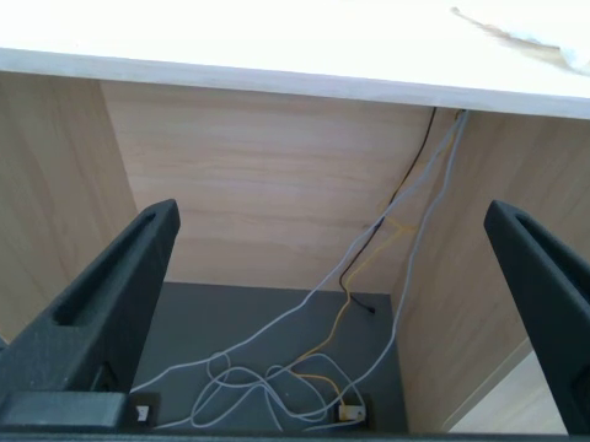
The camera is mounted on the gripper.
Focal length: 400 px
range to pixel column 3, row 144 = 58 centimetres
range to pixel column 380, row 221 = 105 centimetres
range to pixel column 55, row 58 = 27 centimetres
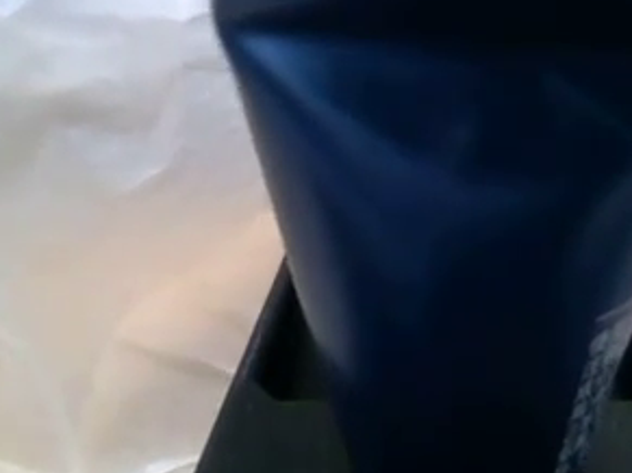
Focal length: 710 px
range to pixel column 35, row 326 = 17 centimetres
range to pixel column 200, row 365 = 20 centimetres
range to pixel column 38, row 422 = 17 centimetres
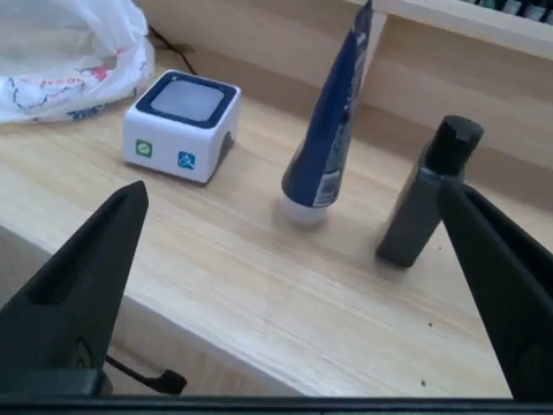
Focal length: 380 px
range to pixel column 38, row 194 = 34 centimetres
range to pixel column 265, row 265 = 33 centimetres
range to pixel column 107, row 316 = 9 centimetres
